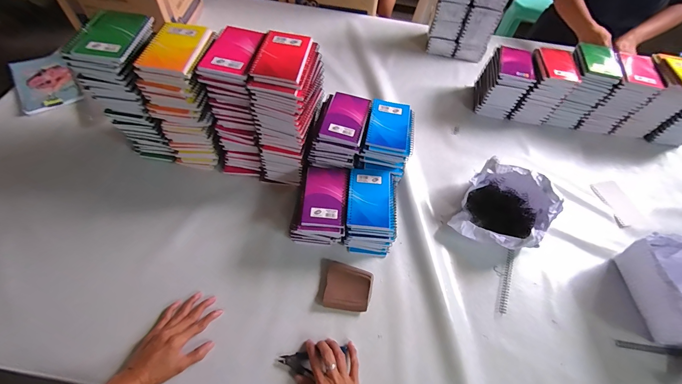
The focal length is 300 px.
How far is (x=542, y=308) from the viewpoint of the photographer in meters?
0.61

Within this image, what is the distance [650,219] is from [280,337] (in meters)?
0.92

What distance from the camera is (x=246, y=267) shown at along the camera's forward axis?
0.61 meters

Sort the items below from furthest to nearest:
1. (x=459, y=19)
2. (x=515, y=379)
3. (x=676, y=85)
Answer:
(x=459, y=19)
(x=676, y=85)
(x=515, y=379)

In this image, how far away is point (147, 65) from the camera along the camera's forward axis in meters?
0.50

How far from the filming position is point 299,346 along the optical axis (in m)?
0.54

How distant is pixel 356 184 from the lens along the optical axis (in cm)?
60.1

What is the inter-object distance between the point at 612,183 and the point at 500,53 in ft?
1.51

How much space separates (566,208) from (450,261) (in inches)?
14.78

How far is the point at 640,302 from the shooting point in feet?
1.98

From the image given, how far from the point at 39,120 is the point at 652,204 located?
1.61 m

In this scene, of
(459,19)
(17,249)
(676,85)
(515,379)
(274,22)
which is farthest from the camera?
(274,22)

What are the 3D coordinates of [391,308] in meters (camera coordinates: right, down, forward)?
(0.100, 0.229, 0.584)

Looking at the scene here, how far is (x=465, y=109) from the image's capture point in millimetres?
926

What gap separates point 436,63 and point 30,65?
1.24 metres

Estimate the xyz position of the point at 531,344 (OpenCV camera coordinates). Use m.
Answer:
(0.361, 0.289, 0.562)

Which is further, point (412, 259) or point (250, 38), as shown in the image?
point (412, 259)

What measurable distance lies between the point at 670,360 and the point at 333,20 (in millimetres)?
1306

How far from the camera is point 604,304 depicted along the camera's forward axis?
62.6 centimetres

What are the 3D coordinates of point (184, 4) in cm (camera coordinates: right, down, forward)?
(-51.8, -62.0, 98.0)

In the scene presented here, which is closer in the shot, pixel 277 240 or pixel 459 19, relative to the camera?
pixel 277 240

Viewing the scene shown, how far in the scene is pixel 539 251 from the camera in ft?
2.25

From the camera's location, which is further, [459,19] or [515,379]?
[459,19]
